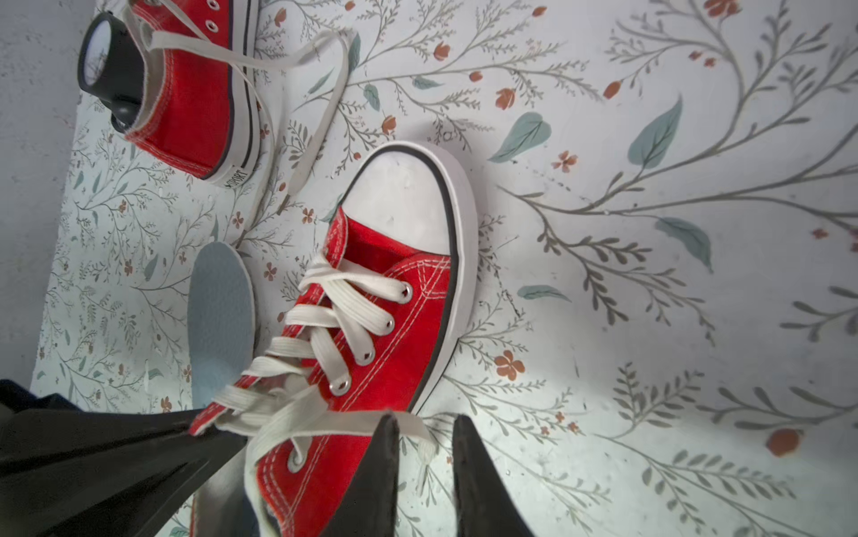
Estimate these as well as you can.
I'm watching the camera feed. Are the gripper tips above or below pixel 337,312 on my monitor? Below.
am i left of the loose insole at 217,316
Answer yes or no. No.
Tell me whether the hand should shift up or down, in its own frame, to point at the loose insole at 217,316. Down.
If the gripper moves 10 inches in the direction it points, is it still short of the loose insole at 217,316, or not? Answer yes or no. No.
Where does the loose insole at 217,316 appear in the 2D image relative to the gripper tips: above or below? Above.
